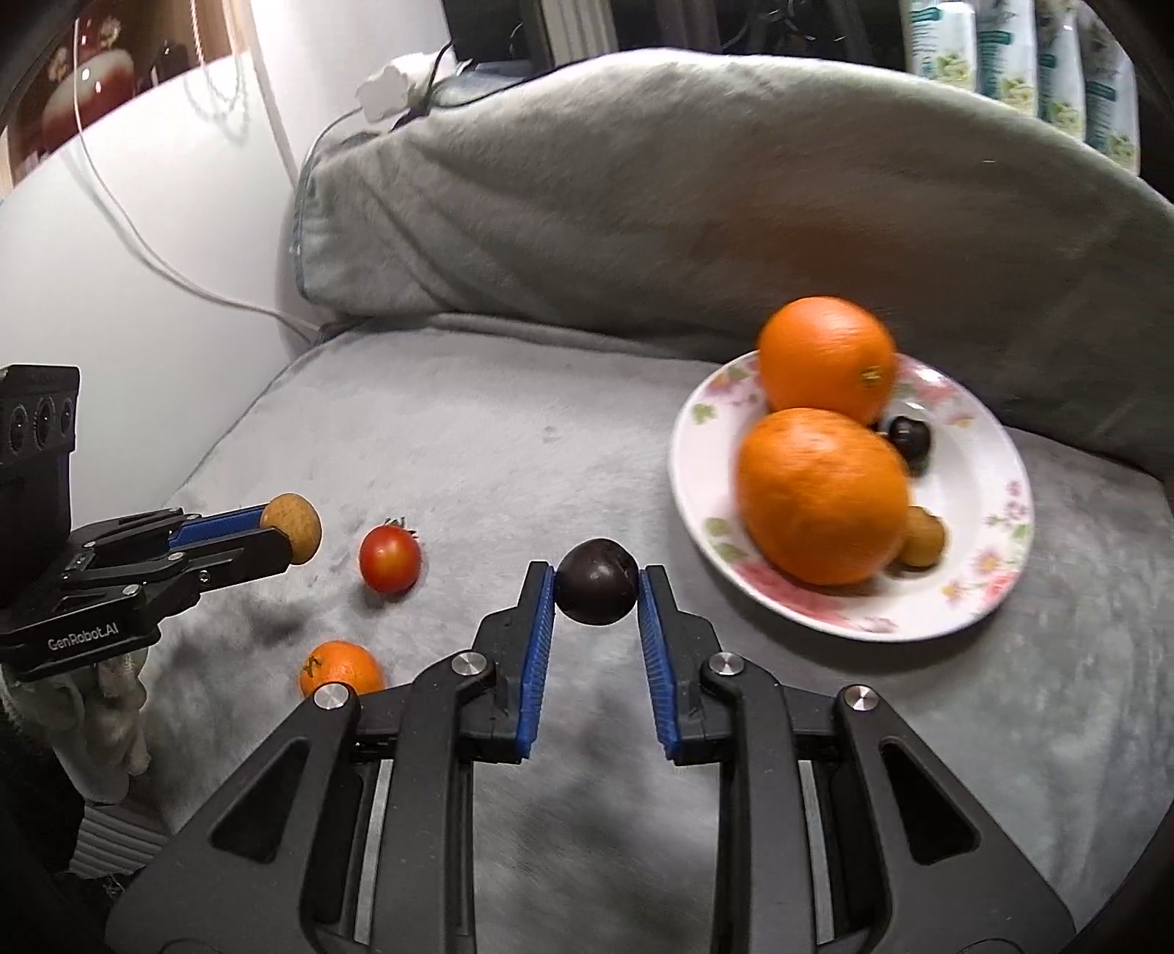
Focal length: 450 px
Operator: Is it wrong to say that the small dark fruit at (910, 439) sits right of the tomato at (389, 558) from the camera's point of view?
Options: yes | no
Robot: no
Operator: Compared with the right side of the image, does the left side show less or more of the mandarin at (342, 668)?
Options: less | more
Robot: more
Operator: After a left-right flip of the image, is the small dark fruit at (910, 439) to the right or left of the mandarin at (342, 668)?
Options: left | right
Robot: left
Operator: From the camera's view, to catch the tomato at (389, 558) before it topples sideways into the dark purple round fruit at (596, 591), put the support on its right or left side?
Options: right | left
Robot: right
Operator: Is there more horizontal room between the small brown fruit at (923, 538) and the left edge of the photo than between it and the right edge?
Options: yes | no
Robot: yes
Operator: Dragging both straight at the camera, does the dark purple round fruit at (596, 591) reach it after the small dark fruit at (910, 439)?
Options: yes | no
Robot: no
